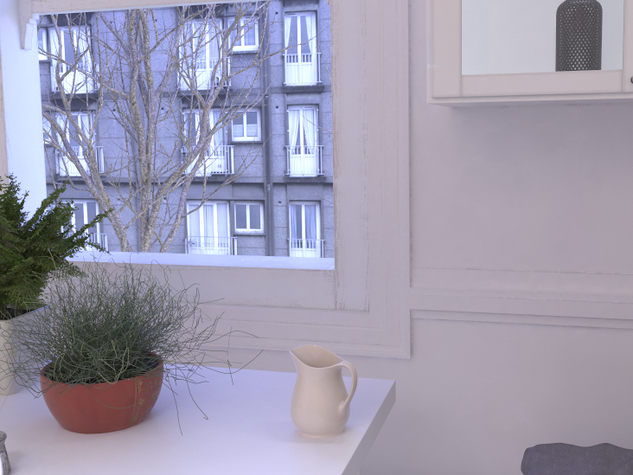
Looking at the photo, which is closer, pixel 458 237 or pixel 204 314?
pixel 458 237

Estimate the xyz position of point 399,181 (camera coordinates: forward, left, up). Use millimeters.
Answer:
(1953, -211, 144)

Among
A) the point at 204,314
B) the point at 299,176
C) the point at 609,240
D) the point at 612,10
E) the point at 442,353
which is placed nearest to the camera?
the point at 612,10

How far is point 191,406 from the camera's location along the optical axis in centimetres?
162

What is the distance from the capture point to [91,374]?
147 cm

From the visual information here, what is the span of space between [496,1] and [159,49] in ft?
15.1

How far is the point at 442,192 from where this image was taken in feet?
6.35

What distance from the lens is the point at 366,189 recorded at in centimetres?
203

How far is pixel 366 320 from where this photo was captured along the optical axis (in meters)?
2.04

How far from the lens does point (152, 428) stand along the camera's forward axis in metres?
1.50

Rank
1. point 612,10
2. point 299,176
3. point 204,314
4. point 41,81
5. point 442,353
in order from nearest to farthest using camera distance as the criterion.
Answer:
point 612,10 < point 442,353 < point 204,314 < point 299,176 < point 41,81

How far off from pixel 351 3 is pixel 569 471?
4.03 ft

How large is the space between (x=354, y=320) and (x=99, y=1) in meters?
1.21

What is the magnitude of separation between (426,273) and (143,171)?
2.46 m

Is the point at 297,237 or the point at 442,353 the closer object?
the point at 442,353

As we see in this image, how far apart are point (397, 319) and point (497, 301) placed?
0.27 meters

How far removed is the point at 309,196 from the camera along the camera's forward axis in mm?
5543

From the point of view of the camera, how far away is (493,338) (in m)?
1.95

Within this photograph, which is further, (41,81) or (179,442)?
(41,81)

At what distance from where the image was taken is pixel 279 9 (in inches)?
213

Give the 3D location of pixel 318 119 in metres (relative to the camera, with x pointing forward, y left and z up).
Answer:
(5.44, -0.02, 0.84)

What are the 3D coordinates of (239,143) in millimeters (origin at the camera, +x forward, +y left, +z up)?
(5637, 563, 695)

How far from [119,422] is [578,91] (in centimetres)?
108
